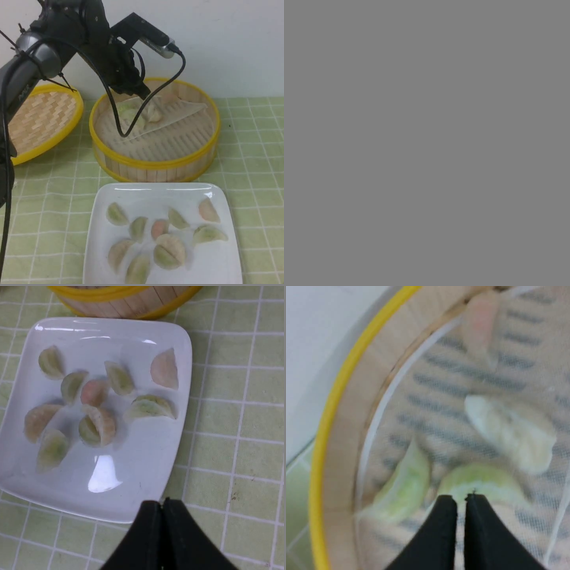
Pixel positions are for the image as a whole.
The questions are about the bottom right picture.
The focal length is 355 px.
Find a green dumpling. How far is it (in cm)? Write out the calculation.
Pixel: (482, 483)
Endpoints: (440, 483), (520, 485)
Size in the image = √((520 - 440)² + (485 - 483)²) = 80 px
Physical size ≈ 4.6 cm
Distance from the camera = focal length · physical size / size in the image = 355 · 4.6 / 80 = 20.4 cm
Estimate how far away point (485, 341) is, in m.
0.217
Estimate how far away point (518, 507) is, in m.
0.201
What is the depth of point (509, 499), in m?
0.202
